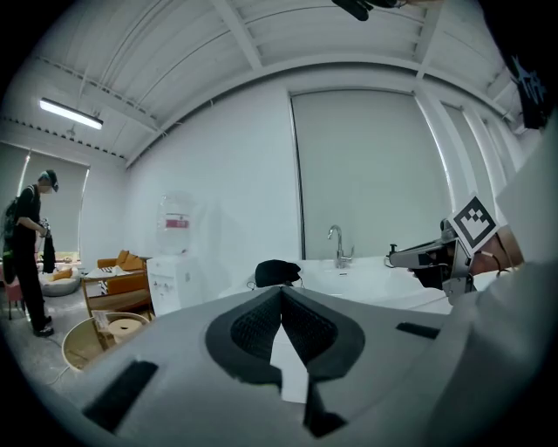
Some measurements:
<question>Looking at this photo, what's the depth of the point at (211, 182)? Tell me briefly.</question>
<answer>I'd estimate 1.136 m.</answer>
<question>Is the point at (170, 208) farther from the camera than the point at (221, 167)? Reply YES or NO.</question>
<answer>NO.</answer>
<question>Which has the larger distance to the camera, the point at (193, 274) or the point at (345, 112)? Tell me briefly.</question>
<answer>My answer is the point at (345, 112).</answer>
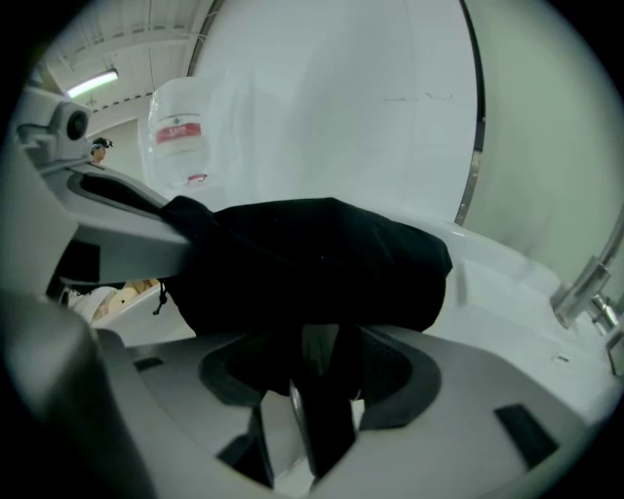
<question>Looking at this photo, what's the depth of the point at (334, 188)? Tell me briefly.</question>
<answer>I'd estimate 0.318 m.</answer>
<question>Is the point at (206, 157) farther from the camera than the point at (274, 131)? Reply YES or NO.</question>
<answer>YES.</answer>
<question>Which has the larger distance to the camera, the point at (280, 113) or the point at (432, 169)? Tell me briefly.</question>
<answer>My answer is the point at (280, 113).</answer>
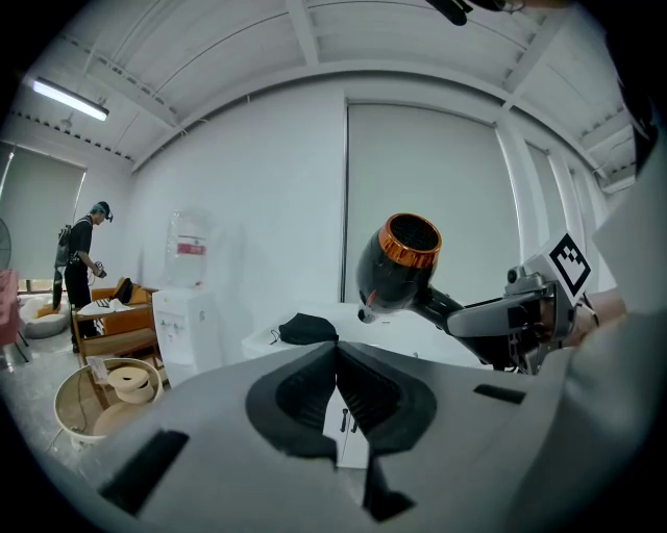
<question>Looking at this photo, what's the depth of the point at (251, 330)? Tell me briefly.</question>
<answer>I'd estimate 0.948 m.</answer>
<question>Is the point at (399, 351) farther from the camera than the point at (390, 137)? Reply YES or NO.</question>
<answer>NO.</answer>
